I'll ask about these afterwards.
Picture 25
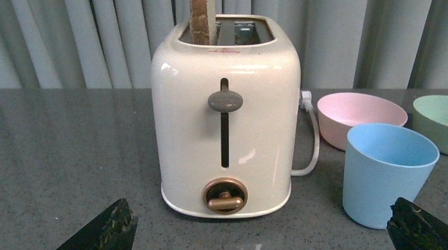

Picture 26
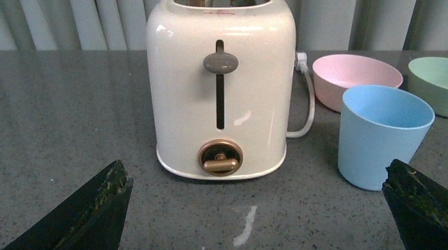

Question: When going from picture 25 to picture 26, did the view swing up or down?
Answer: down

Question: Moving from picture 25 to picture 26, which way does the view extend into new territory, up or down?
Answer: down

